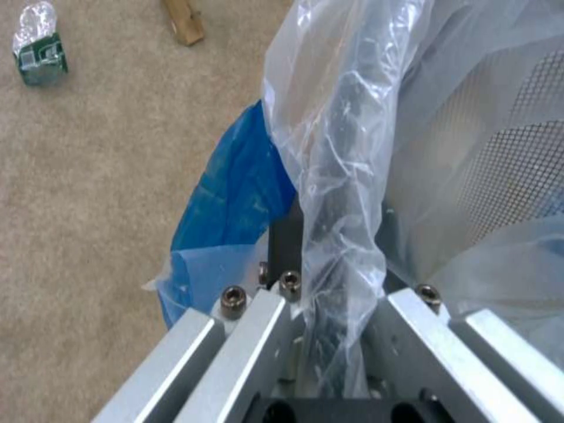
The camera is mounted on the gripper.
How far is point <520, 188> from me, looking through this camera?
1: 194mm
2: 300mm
1
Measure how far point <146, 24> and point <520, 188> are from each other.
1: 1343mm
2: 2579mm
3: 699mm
3
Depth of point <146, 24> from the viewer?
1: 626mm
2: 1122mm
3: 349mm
1
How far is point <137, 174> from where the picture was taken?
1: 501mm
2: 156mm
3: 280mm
1
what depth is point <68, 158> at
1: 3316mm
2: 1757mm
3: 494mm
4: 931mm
3
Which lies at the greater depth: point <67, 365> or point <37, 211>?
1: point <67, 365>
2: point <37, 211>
2
